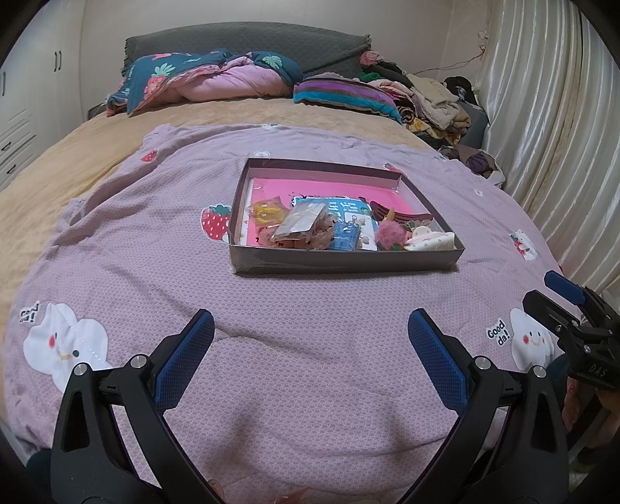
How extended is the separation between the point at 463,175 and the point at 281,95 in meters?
1.044

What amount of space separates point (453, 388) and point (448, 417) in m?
0.167

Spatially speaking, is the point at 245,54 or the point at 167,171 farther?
the point at 245,54

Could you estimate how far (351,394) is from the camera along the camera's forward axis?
169 mm

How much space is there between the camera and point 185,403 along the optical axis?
14.2cm

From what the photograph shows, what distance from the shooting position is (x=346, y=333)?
213 millimetres

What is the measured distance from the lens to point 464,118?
1424mm

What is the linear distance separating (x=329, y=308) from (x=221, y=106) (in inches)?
41.42

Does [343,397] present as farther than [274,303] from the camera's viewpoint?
No

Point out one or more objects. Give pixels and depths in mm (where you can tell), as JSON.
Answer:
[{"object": "pink pompom", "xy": [389, 234], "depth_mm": 280}, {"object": "cream clip", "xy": [430, 242], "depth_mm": 277}, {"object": "blue box", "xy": [346, 236], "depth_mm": 268}, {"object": "lilac quilt", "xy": [310, 387], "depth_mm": 171}, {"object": "tray", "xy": [344, 264], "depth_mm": 255}, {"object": "curtain", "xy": [550, 116]}]

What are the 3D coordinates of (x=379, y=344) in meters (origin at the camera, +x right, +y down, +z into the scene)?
(0.067, 0.093, 0.207)

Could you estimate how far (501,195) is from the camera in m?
0.562

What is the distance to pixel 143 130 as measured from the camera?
2.075 ft

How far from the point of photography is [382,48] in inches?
61.22

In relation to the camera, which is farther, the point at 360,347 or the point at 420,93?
the point at 420,93

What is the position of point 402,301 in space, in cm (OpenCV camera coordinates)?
(10.4, 6.0, 25.0)

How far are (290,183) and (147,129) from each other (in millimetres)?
671

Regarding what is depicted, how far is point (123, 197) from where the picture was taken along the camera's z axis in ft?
0.913
